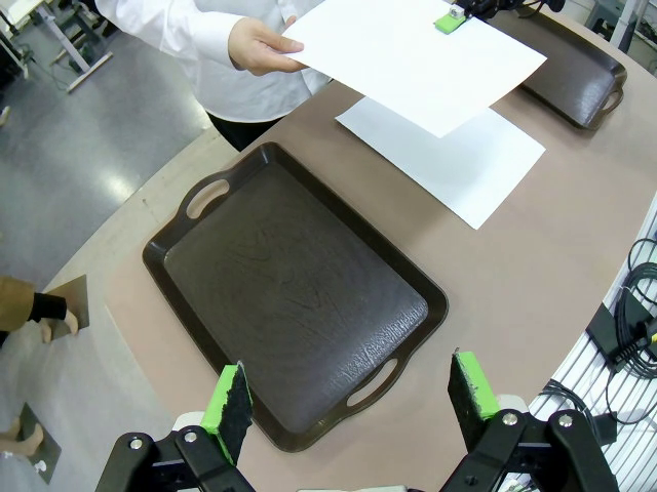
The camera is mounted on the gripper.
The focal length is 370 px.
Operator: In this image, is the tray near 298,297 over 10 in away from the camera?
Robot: yes
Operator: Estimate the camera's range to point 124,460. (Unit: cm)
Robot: 7.2 cm
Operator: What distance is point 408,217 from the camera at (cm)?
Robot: 53.3 cm
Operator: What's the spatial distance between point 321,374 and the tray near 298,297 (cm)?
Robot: 11.0 cm
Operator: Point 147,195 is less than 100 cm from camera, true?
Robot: no
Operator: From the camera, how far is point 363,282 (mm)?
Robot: 504 mm
